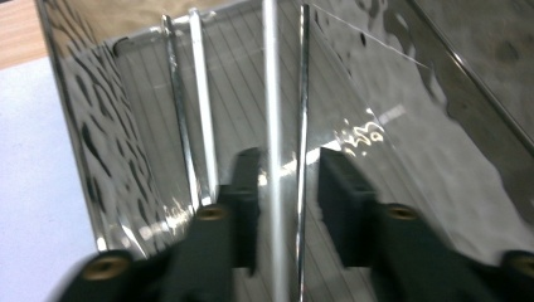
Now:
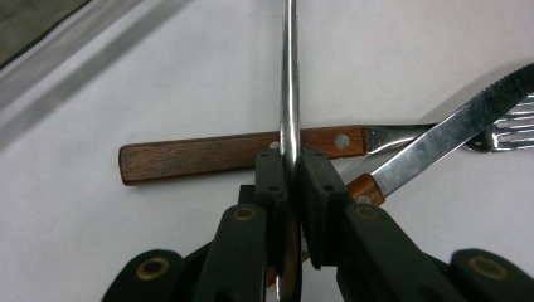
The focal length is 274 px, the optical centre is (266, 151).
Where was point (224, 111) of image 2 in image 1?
out of view
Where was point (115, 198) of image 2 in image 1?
out of view
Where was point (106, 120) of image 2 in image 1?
out of view
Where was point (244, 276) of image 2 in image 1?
on the gripper
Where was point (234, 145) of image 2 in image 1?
out of view
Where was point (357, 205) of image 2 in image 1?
on the gripper
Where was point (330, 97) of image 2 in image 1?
out of view
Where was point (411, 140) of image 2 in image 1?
out of view
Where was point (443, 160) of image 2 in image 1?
out of view
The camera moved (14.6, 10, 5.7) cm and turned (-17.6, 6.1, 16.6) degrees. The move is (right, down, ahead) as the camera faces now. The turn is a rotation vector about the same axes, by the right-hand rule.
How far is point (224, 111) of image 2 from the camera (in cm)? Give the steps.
Match in image 1: out of view, so can't triangulate
Depth ≈ 11.7 cm
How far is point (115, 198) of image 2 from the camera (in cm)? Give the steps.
Match in image 1: out of view, so can't triangulate
Depth ≈ 11.1 cm
